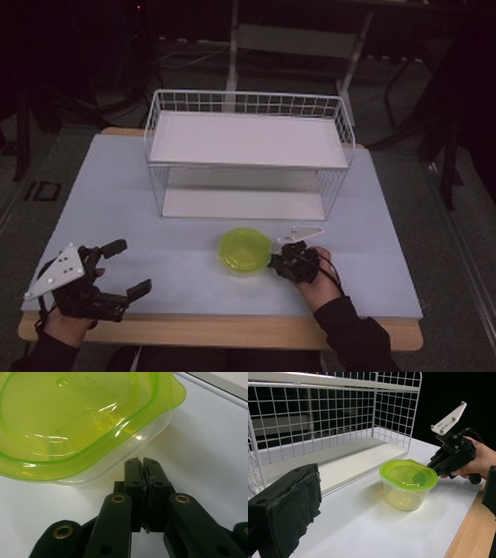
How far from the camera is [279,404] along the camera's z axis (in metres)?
0.483

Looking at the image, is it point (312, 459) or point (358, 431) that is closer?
point (312, 459)

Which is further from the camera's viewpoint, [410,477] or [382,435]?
[382,435]

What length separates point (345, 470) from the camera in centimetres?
39.2

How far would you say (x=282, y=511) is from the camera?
0.207ft

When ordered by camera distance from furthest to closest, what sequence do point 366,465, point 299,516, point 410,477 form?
point 366,465
point 410,477
point 299,516

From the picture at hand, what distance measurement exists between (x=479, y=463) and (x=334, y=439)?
0.456 meters

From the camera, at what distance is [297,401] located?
511mm

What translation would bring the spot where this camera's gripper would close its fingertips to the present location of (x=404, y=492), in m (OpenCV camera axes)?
(0.035, 0.038, 0.164)

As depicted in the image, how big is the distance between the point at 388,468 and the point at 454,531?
15.8 cm

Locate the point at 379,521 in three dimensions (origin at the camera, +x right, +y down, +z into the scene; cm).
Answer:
(1.3, 9.4, 27.6)

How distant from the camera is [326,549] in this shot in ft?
0.745

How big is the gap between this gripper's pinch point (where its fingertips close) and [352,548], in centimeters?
16.6

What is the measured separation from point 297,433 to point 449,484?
47.9 cm

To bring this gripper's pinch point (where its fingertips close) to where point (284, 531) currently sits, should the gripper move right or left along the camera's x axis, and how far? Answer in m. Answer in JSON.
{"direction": "left", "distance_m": 0.051}

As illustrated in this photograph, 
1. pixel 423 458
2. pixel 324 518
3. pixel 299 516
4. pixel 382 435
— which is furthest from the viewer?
pixel 382 435

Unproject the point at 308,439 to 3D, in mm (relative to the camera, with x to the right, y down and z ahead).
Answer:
(-216, -86, 592)

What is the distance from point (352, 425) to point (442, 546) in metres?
0.560

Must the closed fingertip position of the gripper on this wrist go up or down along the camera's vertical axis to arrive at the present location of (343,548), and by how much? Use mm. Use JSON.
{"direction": "down", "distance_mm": 105}

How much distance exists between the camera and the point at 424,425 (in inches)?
34.07

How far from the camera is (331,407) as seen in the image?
60.4 cm

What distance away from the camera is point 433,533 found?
0.260 meters

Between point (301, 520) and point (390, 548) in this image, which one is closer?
point (301, 520)

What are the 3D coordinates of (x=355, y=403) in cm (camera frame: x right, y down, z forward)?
(-6.3, -24.0, 66.3)

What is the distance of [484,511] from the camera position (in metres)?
0.335

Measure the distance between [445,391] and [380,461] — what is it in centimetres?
56.5

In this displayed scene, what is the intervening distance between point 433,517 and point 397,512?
6.6 cm
